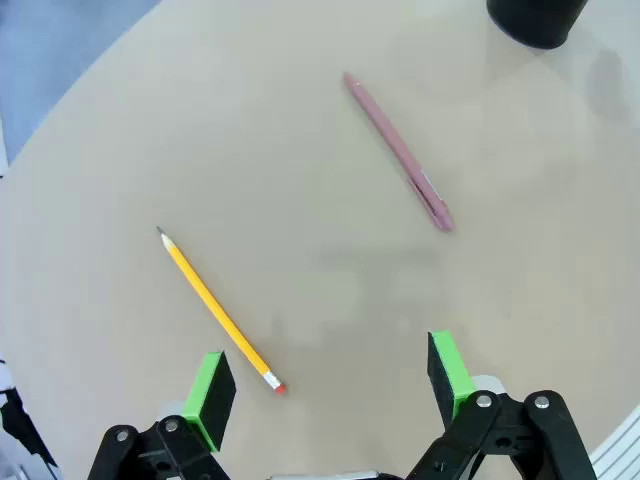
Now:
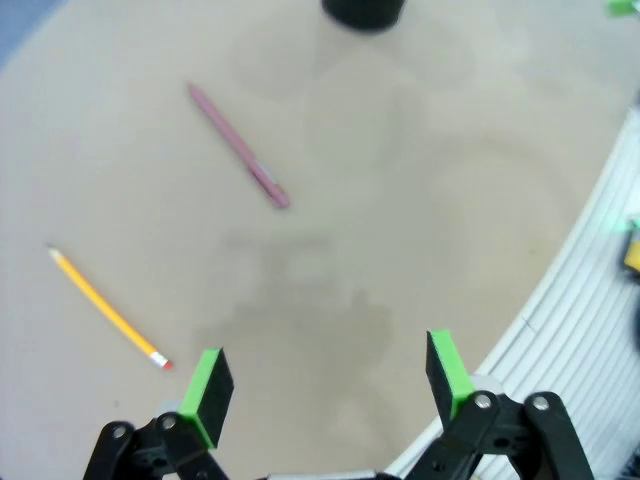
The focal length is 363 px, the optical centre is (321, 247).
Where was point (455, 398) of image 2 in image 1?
on the gripper
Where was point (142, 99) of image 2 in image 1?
[290, 86]
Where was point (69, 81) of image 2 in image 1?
[203, 57]
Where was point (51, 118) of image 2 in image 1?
[179, 94]
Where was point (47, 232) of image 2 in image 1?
[161, 217]
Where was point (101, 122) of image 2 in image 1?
[240, 105]
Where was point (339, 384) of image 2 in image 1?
hidden
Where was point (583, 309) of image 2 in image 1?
out of view
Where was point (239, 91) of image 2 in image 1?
[403, 92]
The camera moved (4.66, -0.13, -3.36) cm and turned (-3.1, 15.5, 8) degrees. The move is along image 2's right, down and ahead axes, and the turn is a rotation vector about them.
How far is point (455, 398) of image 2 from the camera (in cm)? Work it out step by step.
Same point in image 1: it moves with the camera, so can't triangulate
Estimated depth: about 9.9 cm
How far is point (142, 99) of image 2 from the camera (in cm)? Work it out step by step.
Same point in image 1: (290, 86)
Lens distortion: too large to triangulate
Estimated depth: about 28.2 cm
